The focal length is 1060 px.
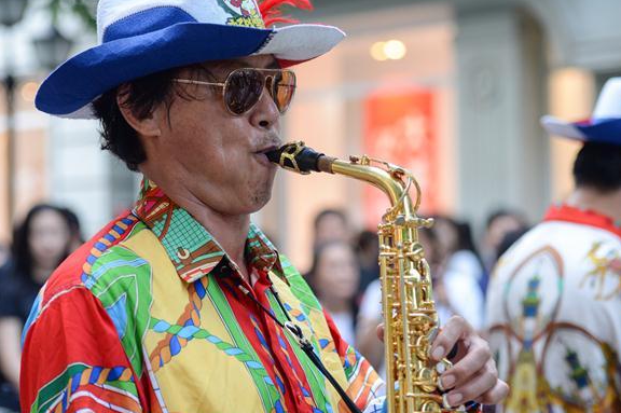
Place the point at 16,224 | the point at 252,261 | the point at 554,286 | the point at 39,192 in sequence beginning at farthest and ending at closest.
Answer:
1. the point at 39,192
2. the point at 16,224
3. the point at 554,286
4. the point at 252,261

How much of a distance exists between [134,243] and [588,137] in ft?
6.80

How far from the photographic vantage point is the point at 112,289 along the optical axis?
2019 mm

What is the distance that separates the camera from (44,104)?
2.29 meters

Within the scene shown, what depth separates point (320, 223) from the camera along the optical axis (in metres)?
8.40

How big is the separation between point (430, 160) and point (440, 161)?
157 millimetres

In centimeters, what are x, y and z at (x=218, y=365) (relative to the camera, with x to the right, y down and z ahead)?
(-18, 31, 205)

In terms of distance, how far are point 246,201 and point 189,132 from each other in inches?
7.5

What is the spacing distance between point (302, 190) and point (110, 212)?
9.45 ft

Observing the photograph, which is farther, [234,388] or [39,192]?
[39,192]

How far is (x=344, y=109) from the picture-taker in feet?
51.6

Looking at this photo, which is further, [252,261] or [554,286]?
[554,286]

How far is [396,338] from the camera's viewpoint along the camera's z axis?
2.29m

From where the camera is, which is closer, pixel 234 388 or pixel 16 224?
pixel 234 388

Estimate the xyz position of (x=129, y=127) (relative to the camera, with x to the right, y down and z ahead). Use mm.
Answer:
(-396, -173, 2334)

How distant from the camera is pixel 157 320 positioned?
2033 millimetres

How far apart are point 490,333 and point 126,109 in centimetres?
193

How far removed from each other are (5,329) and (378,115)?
9944 mm

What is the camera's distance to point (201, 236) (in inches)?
86.0

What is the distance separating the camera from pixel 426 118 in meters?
14.5

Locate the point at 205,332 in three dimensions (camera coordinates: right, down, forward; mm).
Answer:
(-206, 247, 2086)

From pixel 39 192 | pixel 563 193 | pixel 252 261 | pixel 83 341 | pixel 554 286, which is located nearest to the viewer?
pixel 83 341

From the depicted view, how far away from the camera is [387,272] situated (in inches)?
92.3
